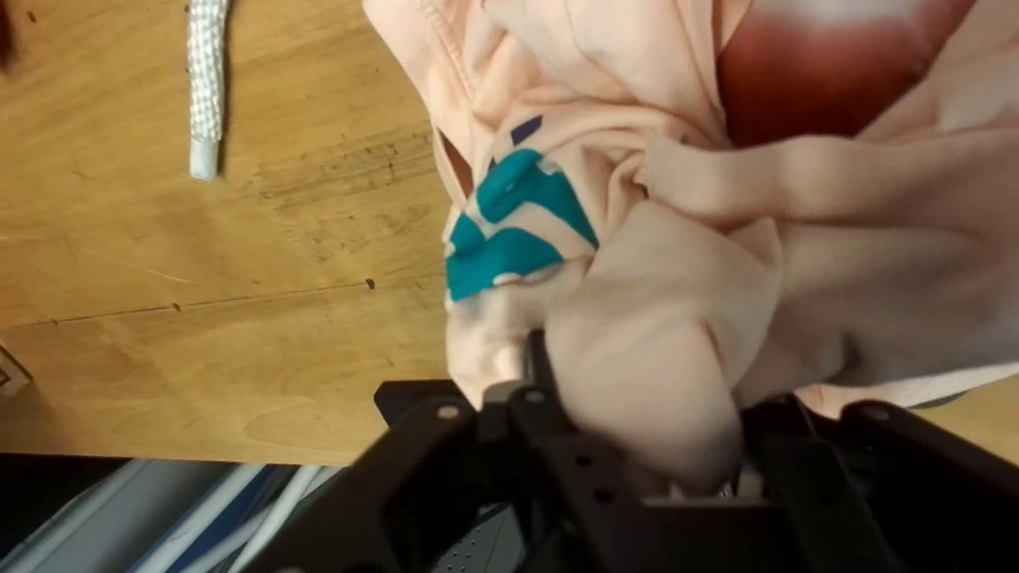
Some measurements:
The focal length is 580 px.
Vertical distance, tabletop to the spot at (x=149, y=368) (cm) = 0.0
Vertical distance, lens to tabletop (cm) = 21.4
